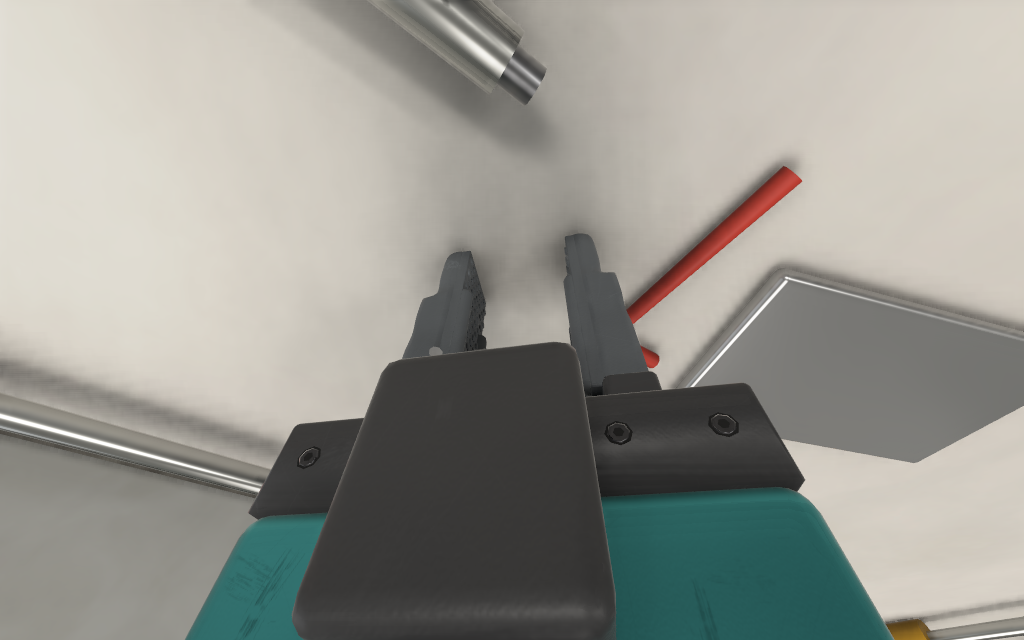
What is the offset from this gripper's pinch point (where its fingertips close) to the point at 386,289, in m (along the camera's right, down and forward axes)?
(-0.060, 0.007, 0.007)

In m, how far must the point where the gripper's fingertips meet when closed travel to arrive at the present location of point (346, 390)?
0.13

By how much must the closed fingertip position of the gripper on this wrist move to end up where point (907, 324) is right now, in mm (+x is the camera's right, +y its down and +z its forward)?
(168, 22, 6)

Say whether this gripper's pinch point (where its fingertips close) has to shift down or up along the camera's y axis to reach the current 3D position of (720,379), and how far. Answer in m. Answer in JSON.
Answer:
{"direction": "down", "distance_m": 0.050}

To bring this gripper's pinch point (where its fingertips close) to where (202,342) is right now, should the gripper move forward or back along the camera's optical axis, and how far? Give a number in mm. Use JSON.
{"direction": "forward", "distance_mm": 30}

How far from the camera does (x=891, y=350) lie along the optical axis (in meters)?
0.17

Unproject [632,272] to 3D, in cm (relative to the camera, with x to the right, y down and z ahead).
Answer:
(5.1, -2.0, 15.7)

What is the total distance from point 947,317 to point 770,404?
7.8 centimetres

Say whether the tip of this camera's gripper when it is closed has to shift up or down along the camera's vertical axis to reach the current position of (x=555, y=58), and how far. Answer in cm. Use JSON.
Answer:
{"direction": "up", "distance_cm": 5.7}

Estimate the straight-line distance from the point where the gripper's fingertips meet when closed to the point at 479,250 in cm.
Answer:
2.0

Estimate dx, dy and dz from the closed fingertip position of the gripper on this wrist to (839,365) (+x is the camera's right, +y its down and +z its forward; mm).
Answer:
(153, 42, 23)

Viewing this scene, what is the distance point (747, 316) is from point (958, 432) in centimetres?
17.4

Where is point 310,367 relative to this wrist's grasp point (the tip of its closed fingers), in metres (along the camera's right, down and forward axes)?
(-0.111, 0.046, 0.041)

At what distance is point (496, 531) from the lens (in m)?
0.04

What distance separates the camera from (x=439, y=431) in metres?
0.05

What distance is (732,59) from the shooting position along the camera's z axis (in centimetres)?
10.9

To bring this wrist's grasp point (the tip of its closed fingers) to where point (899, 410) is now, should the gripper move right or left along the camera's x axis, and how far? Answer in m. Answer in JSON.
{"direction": "right", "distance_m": 0.205}

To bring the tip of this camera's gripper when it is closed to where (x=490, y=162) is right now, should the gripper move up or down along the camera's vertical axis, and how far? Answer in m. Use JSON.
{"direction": "up", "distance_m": 0.034}

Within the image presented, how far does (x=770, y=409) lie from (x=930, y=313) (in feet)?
0.25

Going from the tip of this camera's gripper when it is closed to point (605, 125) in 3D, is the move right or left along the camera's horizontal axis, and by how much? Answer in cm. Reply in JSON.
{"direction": "right", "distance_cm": 2.6}
